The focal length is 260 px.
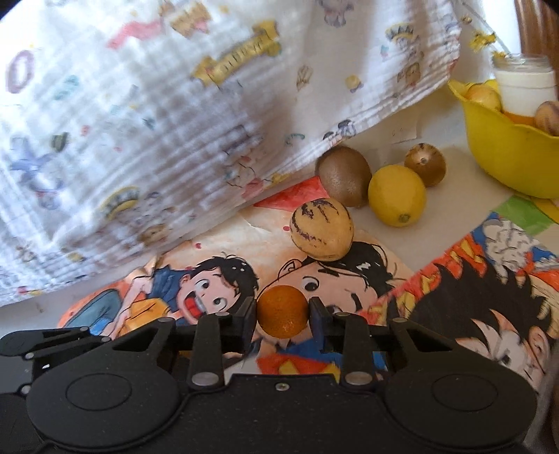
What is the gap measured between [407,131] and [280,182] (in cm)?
17.9

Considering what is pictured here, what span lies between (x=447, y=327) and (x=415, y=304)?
0.03 meters

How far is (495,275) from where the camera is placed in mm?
157

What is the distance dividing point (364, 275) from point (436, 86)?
0.790 feet

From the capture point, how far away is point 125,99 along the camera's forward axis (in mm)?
132

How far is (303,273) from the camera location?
21.7 centimetres

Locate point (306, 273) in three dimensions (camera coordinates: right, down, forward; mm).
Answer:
(20, 28, 216)

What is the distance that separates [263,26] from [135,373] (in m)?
0.20

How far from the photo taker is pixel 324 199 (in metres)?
0.21

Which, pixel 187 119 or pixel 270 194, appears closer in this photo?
pixel 187 119

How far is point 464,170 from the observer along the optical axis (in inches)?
10.03

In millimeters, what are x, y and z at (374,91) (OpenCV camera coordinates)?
(89, -144, 212)

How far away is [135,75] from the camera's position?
12.5 cm

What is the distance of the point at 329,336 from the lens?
9.6 centimetres

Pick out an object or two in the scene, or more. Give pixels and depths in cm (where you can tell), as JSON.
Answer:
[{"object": "yellow bowl", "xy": [502, 153]}, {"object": "small orange", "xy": [283, 311], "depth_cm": 12.5}, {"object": "striped melon", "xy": [322, 229], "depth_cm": 19.3}]

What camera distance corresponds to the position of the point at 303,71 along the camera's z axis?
0.18m

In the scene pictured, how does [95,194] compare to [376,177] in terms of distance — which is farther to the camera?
[376,177]

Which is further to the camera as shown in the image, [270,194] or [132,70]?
[270,194]
